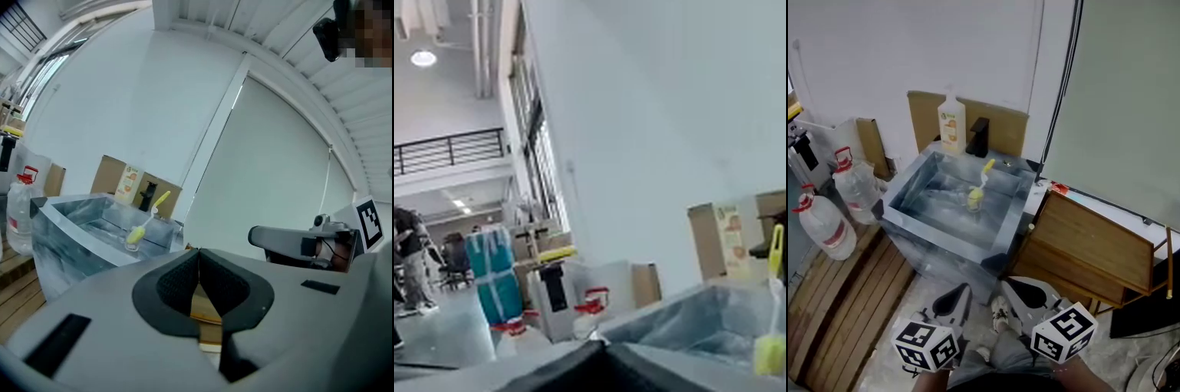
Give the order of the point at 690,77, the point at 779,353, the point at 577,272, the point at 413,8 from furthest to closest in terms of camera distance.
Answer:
the point at 413,8 > the point at 577,272 > the point at 690,77 > the point at 779,353

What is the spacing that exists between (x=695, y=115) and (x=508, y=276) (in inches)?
88.54

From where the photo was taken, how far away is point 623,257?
65.90 inches

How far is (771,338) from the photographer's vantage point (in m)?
0.390

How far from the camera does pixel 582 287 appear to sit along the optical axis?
152.3 centimetres

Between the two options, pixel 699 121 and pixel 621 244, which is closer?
pixel 699 121

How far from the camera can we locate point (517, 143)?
17.619 feet

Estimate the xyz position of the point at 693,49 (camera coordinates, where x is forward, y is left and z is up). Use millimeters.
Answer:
(835, -340, 488)

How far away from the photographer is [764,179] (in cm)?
68.9

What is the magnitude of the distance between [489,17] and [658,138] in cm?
505.4

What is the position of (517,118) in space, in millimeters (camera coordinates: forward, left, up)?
(5483, 1466, 1584)

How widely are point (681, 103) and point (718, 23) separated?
305 mm

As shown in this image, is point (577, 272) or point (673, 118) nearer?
point (673, 118)

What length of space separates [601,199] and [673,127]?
89.7cm

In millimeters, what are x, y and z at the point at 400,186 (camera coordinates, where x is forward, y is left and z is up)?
(5327, 4029, 223)

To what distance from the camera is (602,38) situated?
140.3 cm

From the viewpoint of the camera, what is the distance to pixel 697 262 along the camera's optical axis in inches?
40.14

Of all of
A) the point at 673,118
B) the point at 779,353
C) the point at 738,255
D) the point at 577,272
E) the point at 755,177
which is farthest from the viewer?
the point at 577,272

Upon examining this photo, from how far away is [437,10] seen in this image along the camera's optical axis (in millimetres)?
4312

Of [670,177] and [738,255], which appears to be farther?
[670,177]

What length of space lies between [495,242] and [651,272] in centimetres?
171.7

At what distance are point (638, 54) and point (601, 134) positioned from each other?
0.593 meters

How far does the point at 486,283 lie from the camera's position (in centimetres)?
247.9
